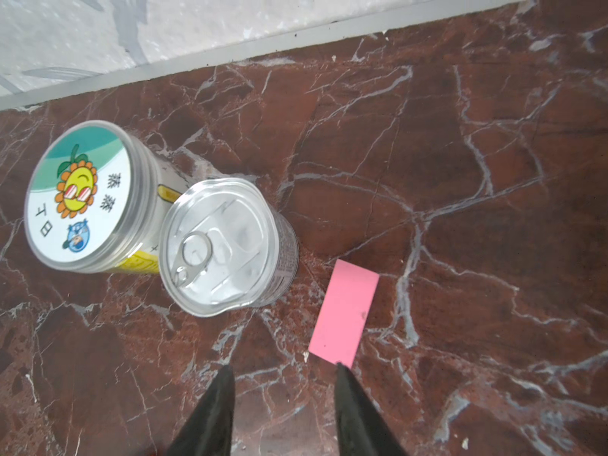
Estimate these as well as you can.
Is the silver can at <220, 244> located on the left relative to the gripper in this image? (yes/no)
Yes
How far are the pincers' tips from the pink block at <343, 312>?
82mm
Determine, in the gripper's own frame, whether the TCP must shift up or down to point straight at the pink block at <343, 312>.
Down
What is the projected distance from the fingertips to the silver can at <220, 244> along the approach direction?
64mm
